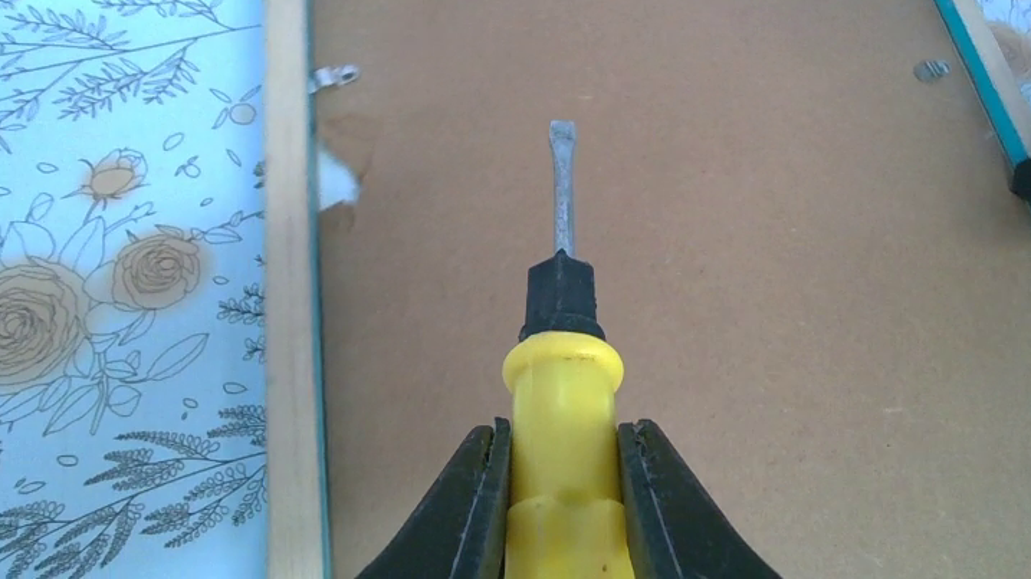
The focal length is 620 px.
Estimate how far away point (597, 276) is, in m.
0.226
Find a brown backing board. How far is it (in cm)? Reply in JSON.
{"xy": [864, 374], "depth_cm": 23.6}
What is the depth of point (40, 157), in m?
0.211
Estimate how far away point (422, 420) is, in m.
0.196
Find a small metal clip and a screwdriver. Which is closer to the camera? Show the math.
Small metal clip: at (331, 75), depth ≈ 23.6 cm
Screwdriver: at (564, 371), depth ≈ 9.1 cm
Comparison: 9.1 < 23.6
Answer: screwdriver
